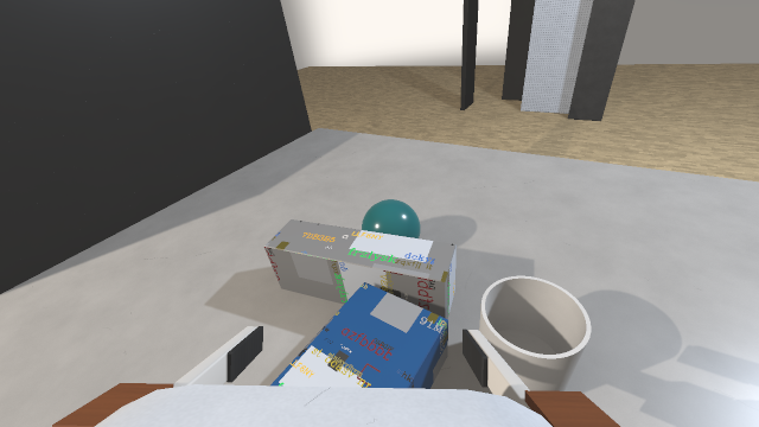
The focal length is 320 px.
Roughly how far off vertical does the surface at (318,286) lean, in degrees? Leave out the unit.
0
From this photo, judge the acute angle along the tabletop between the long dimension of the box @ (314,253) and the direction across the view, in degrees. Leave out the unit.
22
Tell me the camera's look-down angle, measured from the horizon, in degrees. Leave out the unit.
34
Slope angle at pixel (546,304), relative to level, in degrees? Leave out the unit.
89
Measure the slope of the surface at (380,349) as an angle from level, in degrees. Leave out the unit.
0
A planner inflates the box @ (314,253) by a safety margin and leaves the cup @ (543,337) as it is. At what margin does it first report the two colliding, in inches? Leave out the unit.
1.2
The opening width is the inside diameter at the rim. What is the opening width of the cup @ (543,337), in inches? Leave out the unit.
2.4
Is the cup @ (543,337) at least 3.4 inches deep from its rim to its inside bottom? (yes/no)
No.
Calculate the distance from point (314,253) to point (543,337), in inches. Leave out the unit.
8.2
